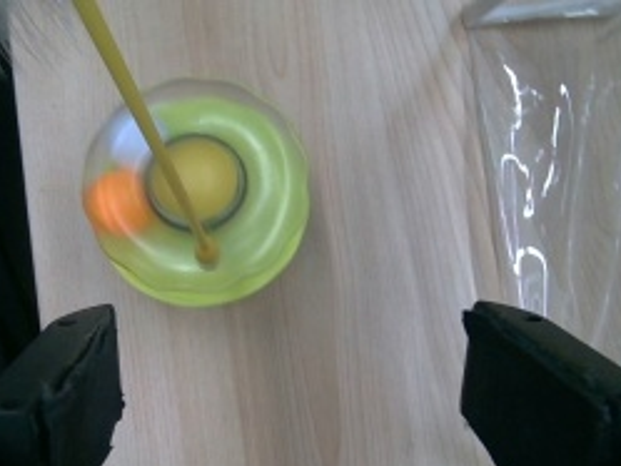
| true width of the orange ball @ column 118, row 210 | 2.1 centimeters |
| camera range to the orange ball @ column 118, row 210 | 19.6 centimeters |
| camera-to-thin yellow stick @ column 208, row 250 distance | 19.2 centimeters |
